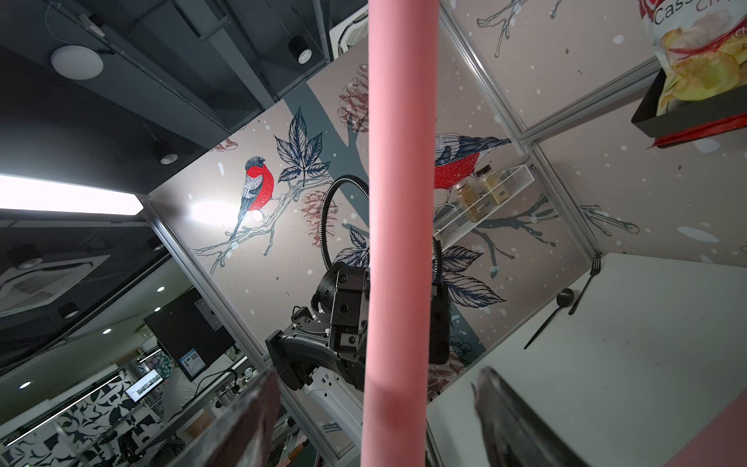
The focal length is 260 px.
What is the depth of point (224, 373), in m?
0.886
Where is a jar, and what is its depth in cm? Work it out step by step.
Position in the image: (468, 197)
Endpoints: (458, 183), (481, 218)
Span in the image = sqrt((481 - 458)^2 + (218 - 183)^2) = 42 px
True span: about 11.4 cm
Depth = focal length * true span / span in the image = 260 * 11.4 / 42 = 70.6 cm
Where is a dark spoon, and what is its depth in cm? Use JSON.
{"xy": [564, 299], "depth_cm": 72.3}
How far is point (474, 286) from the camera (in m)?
0.850
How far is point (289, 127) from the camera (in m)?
0.799
